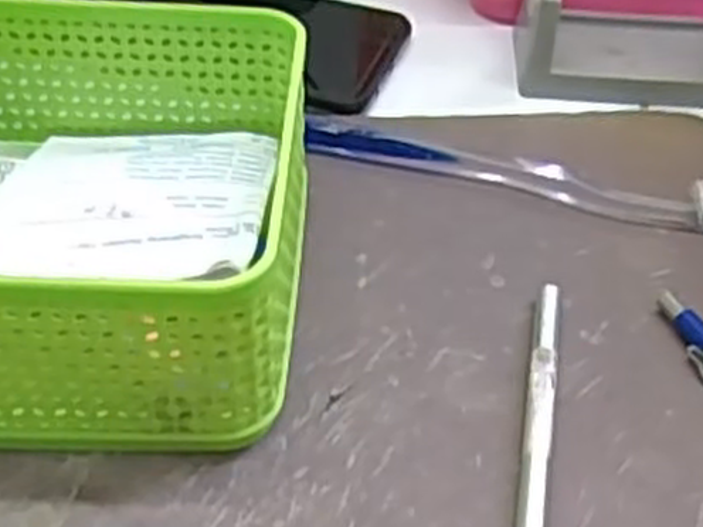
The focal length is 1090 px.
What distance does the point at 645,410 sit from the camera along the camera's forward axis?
0.310 meters

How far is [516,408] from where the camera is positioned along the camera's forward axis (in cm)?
30.8

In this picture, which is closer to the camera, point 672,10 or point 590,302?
point 590,302

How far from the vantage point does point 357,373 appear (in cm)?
31.9

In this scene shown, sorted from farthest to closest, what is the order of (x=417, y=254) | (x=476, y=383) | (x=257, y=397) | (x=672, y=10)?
1. (x=672, y=10)
2. (x=417, y=254)
3. (x=476, y=383)
4. (x=257, y=397)

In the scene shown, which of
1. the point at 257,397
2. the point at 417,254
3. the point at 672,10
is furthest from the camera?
the point at 672,10

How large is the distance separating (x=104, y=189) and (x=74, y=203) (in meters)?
0.012

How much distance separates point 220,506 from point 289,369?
4.7cm

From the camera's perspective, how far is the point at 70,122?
379 mm

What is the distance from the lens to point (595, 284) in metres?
0.347

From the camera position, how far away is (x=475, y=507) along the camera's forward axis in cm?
28.5

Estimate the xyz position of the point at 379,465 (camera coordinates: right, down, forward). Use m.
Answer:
(0.008, 0.055, 0.295)

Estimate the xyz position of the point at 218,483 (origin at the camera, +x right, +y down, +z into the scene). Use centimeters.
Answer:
(-3.5, 5.8, 29.0)

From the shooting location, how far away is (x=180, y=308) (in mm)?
261

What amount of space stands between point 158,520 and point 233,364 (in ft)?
0.150

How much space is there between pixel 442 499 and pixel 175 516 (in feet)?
0.228

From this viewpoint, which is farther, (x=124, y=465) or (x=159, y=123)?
(x=159, y=123)

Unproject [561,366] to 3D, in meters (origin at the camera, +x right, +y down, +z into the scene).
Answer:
(0.063, 0.031, 0.319)

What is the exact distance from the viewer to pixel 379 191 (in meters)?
0.379

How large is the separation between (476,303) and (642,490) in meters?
0.081

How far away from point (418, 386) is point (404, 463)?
2.9 cm

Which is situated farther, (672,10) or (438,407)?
(672,10)

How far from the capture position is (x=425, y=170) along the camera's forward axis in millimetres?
384
